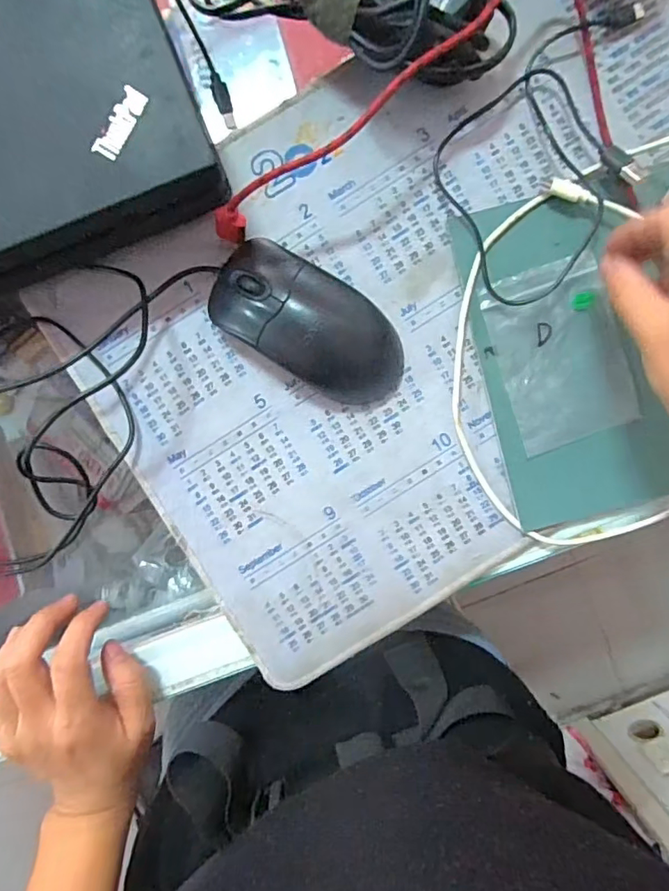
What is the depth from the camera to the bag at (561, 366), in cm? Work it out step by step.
Opposite edges: (529, 268), (589, 435)
Real size parallel to the image plane ≈ 10.1 cm
Size in the image = √((589 - 529)² + (435 - 268)²) = 177 px
Focal length ≈ 520 px
Distance = focal length × real size / size in the image = 520 × 10.1 / 177 = 29.7 cm
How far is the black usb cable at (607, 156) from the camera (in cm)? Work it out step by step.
Opposite edges: (443, 198), (644, 9)
Real size parallel to the image plane ≈ 15.4 cm
Size in the image = √((644 - 443)² + (198 - 9)²) = 276 px
Distance = focal length × real size / size in the image = 520 × 15.4 / 276 = 29.0 cm
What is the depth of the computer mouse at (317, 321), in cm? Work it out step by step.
Opposite edges: (220, 269), (400, 381)
Real size parallel to the image plane ≈ 11.7 cm
Size in the image = √((400 - 220)² + (381 - 269)²) = 212 px
Distance = focal length × real size / size in the image = 520 × 11.7 / 212 = 28.7 cm
